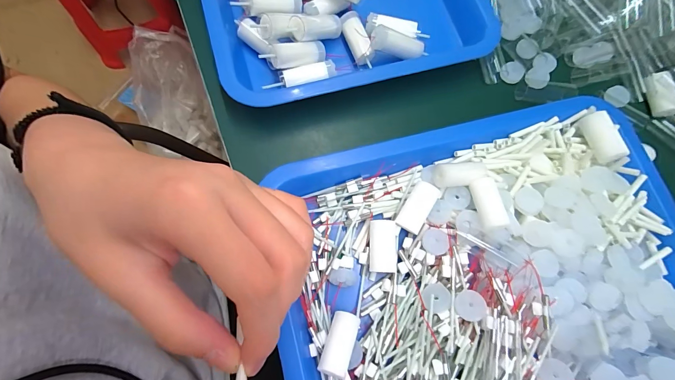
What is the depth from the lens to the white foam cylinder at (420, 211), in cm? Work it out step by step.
Edge pixels: (431, 184), (404, 229)
True size across the view ≈ 4.2 cm
Size in pixels = √((431 - 404)² + (229 - 184)²) = 52 px
Focal length ≈ 320 px
Distance from the camera = focal length · true size / size in pixels = 320 · 4.2 / 52 = 25.8 cm
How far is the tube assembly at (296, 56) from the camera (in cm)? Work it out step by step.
Edge pixels: (258, 57), (325, 51)
True size across the view ≈ 6.0 cm
Size in pixels = √((325 - 258)² + (57 - 51)²) = 67 px
Distance from the camera = focal length · true size / size in pixels = 320 · 6.0 / 67 = 28.7 cm
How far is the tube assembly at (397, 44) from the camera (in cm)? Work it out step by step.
Edge pixels: (370, 36), (425, 53)
True size across the view ≈ 5.4 cm
Size in pixels = √((425 - 370)² + (53 - 36)²) = 58 px
Distance from the camera = focal length · true size / size in pixels = 320 · 5.4 / 58 = 29.8 cm
